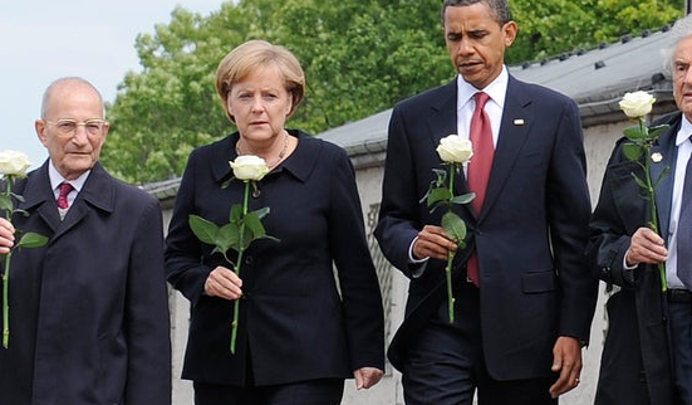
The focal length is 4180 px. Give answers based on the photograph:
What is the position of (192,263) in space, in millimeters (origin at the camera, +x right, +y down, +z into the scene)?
(-602, 239, 16442)

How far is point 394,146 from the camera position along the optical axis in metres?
16.4

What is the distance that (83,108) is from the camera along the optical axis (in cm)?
1528

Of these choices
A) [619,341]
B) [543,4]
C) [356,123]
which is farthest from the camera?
[543,4]

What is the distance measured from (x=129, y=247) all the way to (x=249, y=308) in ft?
2.32

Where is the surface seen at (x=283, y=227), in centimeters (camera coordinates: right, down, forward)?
(-24, 9, 1608)

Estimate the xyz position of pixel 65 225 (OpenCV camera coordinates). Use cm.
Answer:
(-104, 9, 1548)

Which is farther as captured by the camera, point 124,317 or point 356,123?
point 356,123

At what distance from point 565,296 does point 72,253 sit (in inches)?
74.1

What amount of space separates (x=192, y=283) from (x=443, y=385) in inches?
46.1

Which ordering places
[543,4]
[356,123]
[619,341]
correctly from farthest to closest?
[543,4] → [356,123] → [619,341]

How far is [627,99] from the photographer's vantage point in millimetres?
15400

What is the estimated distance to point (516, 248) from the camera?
15839mm

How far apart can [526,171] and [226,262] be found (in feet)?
4.08

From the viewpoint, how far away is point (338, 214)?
16298 mm

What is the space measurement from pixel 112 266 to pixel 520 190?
162 cm

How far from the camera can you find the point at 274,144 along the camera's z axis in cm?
1633

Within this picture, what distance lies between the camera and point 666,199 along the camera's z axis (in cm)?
1515

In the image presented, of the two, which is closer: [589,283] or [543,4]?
[589,283]

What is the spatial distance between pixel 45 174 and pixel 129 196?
1.08 ft

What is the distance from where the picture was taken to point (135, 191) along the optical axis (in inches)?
622

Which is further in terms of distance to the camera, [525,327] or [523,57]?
[523,57]

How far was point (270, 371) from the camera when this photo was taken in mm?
15867
